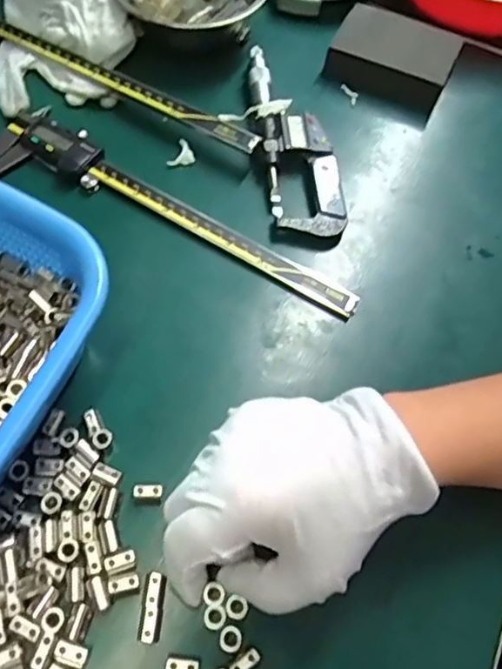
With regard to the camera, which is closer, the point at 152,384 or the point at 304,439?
the point at 304,439

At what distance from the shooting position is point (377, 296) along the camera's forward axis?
38.1 centimetres

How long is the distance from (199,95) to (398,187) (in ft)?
0.633

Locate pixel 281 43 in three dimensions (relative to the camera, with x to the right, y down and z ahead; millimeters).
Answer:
(27, -256, 500)

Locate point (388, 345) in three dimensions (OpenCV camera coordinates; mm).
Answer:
(85, 6, 369)

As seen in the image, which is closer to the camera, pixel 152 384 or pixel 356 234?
pixel 152 384

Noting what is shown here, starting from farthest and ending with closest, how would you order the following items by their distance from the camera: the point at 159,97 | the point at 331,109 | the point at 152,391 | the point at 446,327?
the point at 331,109 → the point at 159,97 → the point at 446,327 → the point at 152,391

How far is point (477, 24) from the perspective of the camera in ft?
1.671

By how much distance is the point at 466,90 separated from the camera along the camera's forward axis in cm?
48.5

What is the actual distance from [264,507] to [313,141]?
0.276 m

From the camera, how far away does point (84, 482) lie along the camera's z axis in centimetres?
30.5

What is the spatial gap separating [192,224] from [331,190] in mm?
100

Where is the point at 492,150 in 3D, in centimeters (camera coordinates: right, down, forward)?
(18.5, -14.1, 44.9)

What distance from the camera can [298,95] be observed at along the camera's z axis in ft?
1.595

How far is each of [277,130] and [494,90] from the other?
21.1cm

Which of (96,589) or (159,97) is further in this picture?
(159,97)

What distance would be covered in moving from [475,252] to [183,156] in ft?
0.714

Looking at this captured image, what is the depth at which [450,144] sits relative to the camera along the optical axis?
1.464ft

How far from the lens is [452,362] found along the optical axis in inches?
14.52

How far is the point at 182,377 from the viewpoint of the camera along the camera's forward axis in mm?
347

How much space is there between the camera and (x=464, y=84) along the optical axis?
488 mm

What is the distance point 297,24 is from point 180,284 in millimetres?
299

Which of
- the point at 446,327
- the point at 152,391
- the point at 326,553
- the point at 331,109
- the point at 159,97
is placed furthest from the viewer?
the point at 331,109
